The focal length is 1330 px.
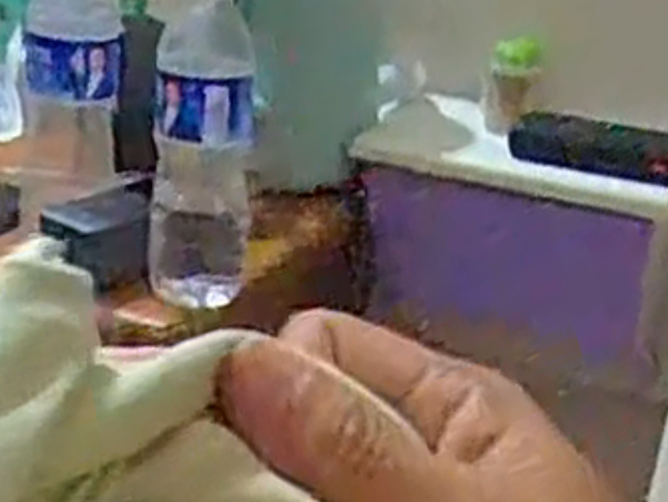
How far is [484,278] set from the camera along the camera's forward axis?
3.528ft

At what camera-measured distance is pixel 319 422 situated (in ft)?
0.861

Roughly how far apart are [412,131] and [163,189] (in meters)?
0.303

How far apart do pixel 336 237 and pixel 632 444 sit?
0.904ft

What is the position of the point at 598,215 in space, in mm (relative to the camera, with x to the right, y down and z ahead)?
(202, -27, 1010)

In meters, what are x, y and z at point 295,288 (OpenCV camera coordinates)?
(-0.028, 0.028, 0.994)

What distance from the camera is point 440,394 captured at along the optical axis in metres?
0.282

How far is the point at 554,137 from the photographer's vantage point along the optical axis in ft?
3.355

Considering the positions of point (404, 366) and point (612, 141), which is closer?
point (404, 366)

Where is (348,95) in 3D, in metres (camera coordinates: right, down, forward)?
(0.011, -0.119, 1.018)

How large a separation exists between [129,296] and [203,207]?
77 mm

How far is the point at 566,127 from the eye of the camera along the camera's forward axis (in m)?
1.021

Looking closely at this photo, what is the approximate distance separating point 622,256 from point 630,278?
0.018 m

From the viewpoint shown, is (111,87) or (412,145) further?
(412,145)

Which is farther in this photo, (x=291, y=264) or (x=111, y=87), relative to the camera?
(x=291, y=264)

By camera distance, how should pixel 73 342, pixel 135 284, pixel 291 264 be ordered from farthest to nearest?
pixel 291 264, pixel 135 284, pixel 73 342

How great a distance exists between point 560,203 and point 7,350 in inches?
34.31

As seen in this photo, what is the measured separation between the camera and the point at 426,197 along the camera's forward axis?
3.612ft

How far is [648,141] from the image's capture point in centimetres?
98.6

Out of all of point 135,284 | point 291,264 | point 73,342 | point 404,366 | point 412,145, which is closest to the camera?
point 73,342

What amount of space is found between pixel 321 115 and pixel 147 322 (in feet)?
0.852

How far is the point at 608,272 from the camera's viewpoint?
1008 millimetres

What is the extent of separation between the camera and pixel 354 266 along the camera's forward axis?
1035 mm
